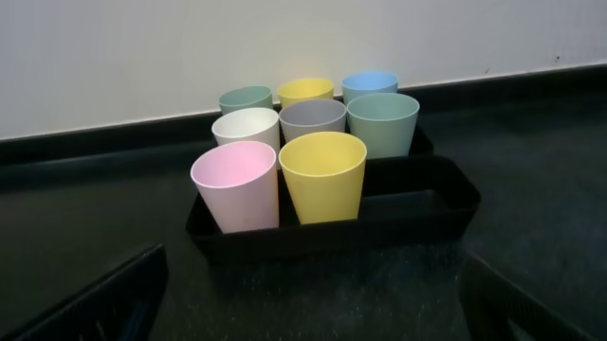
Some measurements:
viewer distance to the point at <475, 168> - 36.0 cm
measured distance the point at <432, 174> to the point at <293, 132> - 15.0 cm
depth to the point at <264, 200> - 26.0 cm
measured depth of the point at <432, 174> - 31.6 cm
